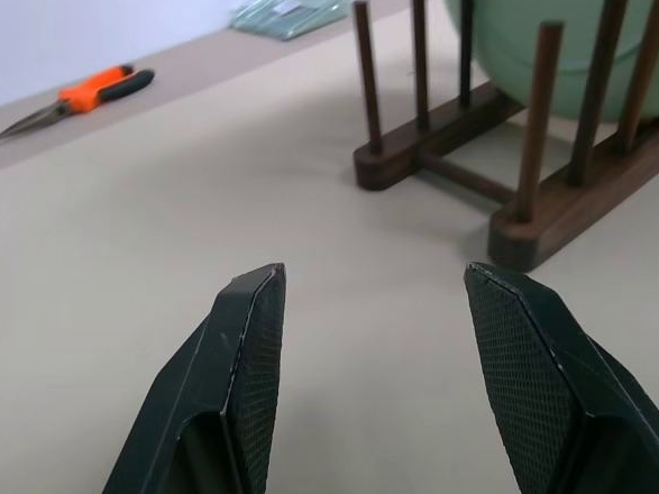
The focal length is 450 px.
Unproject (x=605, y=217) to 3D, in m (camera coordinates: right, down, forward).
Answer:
(0.131, -0.014, 0.207)

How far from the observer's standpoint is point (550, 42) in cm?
14.3

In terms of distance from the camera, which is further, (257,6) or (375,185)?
(257,6)

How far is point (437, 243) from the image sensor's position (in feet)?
0.68

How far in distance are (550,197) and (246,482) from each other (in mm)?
178

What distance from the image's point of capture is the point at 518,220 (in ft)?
0.60

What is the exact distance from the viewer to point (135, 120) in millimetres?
394

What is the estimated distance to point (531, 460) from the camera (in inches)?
2.81

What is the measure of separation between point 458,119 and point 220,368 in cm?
24.2

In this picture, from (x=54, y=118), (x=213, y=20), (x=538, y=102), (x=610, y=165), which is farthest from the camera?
(x=213, y=20)

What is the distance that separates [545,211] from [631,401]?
14.2 centimetres

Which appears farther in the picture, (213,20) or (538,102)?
(213,20)

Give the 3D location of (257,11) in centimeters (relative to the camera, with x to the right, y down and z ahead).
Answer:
(-9.5, -31.2, 58.2)

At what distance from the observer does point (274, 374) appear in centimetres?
8.3

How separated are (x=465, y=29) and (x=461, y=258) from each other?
137 mm

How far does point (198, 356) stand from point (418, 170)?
21.2 centimetres

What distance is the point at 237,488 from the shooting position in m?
0.06

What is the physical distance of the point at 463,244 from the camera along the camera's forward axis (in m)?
0.21

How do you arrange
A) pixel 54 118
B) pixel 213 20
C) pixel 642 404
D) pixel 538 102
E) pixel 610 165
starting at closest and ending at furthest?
pixel 642 404 → pixel 538 102 → pixel 610 165 → pixel 54 118 → pixel 213 20

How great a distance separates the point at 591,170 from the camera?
0.20 metres

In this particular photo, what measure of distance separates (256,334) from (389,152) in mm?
191

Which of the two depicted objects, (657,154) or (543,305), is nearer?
(543,305)

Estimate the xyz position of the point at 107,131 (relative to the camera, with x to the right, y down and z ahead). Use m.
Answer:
(-0.194, -0.101, 0.386)
